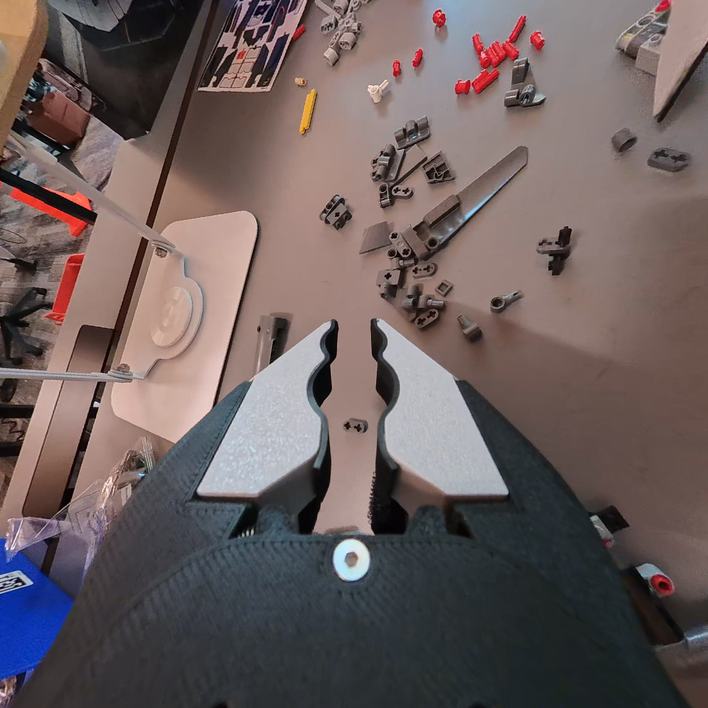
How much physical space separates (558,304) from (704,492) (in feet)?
0.31

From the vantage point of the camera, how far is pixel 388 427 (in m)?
0.08

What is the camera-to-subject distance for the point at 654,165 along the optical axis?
0.485 ft

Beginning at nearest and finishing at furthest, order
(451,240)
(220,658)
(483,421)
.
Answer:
1. (220,658)
2. (483,421)
3. (451,240)

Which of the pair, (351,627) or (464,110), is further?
(464,110)

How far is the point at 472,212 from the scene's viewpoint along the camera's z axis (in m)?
0.18

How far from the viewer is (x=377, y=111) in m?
0.24

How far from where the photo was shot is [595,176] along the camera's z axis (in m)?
0.16

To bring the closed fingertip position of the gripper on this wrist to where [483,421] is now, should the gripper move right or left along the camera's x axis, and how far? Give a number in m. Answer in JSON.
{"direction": "right", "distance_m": 0.035}

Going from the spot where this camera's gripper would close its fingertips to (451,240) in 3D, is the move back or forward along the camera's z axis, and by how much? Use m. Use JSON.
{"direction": "forward", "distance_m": 0.038}

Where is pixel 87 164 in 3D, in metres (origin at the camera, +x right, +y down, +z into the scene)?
(-2.498, -1.776, 2.786)

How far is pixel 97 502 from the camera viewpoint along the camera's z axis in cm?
26.5

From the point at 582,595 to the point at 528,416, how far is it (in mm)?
116

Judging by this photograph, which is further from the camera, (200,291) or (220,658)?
(200,291)

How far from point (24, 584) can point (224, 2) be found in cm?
73.9

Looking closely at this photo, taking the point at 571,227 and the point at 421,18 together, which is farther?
the point at 421,18

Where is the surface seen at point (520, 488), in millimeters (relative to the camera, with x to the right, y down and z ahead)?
(36, 29, 64)

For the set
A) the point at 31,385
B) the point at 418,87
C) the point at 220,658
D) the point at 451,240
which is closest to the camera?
the point at 220,658

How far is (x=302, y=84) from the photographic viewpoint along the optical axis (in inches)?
11.32

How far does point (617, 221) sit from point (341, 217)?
0.545 ft

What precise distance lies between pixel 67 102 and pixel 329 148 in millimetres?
4361

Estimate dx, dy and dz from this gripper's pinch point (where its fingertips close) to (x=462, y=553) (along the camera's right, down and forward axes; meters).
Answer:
(0.018, 0.049, -0.102)

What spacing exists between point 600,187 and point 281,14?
1.291 ft

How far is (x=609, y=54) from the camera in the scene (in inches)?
6.63

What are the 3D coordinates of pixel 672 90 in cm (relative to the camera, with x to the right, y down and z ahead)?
(13.5, -11.2, 12.6)

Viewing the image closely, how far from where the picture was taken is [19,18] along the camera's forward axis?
0.525ft

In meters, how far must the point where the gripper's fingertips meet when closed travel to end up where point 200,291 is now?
0.21
